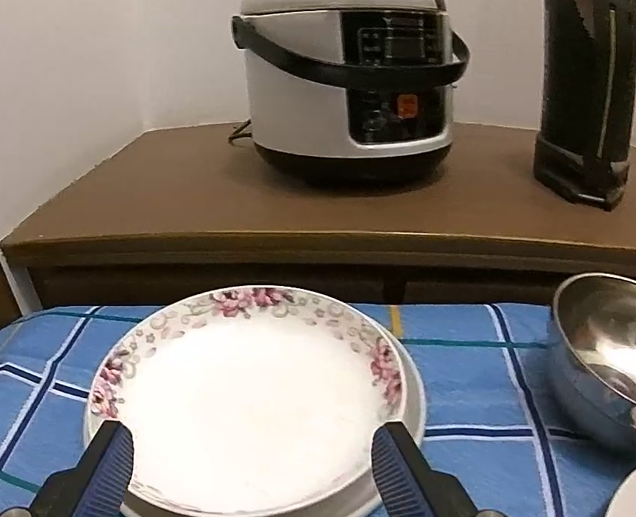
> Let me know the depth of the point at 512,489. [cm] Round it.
20 cm
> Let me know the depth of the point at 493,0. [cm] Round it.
58 cm
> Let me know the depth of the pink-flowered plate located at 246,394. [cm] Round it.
26 cm
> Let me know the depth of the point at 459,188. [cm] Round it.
43 cm
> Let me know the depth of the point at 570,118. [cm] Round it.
39 cm
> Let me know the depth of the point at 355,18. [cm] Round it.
33 cm
